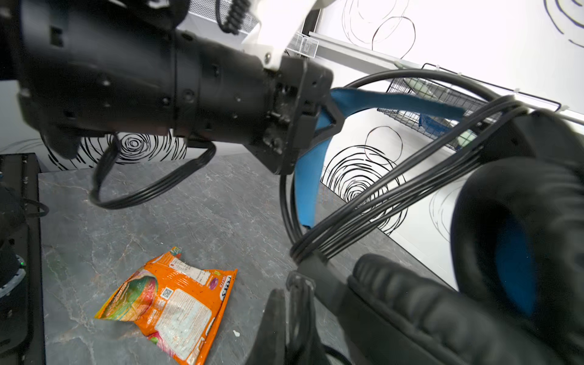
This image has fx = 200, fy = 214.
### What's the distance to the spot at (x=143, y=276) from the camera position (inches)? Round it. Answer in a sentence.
From where the picture was taken, the spot at (x=143, y=276) is about 11 in away.

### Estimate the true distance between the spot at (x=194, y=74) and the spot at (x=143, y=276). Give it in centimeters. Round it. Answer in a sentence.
In the real scene, the spot at (x=194, y=74) and the spot at (x=143, y=276) are separated by 29 cm, point to point.

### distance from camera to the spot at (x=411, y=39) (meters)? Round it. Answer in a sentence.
From where the picture was taken, the spot at (x=411, y=39) is about 0.56 m away.

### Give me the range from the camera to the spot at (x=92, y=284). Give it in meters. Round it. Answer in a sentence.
The camera is separated from the spot at (x=92, y=284) by 0.30 m.

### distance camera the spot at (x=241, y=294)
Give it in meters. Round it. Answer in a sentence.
From the lens, the spot at (x=241, y=294) is about 0.36 m away.

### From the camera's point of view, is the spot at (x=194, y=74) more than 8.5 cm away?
Yes.

